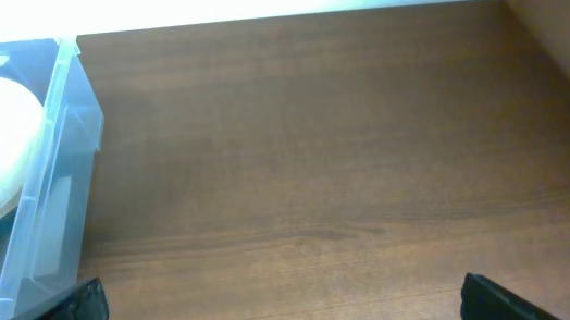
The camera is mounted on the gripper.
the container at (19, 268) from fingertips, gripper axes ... 191 mm left, 105 mm down, 132 mm forward.
